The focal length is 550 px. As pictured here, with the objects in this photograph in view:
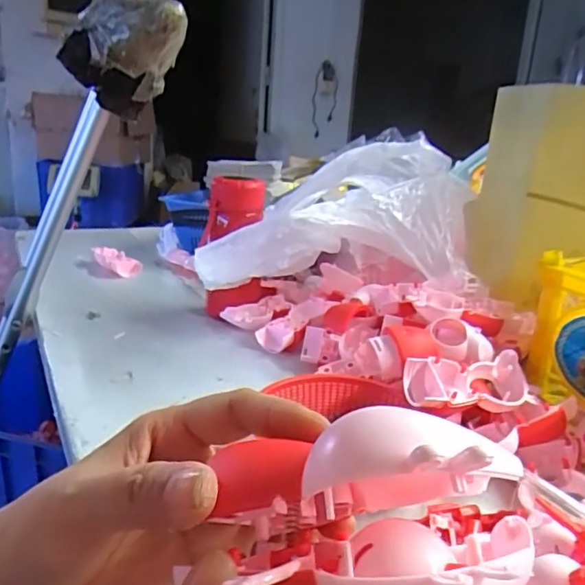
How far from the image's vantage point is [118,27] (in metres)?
0.502

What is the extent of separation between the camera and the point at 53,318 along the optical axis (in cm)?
70.0

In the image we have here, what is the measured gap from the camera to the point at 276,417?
0.197 metres

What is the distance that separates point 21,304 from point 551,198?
0.621 meters

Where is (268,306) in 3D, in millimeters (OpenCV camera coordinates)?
(-31, 18, 719)

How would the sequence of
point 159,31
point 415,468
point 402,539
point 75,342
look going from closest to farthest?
point 415,468, point 402,539, point 159,31, point 75,342

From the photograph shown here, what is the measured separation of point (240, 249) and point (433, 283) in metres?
0.210

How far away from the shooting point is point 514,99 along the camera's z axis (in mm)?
568

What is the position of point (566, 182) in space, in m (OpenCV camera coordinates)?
(0.285, -0.115, 0.576)

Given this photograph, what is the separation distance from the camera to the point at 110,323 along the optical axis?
0.680 meters

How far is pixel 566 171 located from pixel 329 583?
54.3 centimetres

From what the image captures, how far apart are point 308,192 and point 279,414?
1.705 ft

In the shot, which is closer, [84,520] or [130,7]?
[84,520]

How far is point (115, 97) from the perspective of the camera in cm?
55.0

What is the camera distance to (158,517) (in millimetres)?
165

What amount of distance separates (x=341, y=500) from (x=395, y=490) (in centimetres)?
1.7

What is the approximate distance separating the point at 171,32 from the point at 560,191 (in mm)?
424

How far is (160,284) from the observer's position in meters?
0.883

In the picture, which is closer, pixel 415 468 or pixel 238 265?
pixel 415 468

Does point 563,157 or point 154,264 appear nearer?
point 563,157

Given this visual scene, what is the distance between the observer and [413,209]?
0.601m

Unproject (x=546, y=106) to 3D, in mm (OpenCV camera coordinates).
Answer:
(248, -181, 538)

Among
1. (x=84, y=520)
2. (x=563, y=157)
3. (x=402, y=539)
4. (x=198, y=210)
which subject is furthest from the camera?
(x=198, y=210)
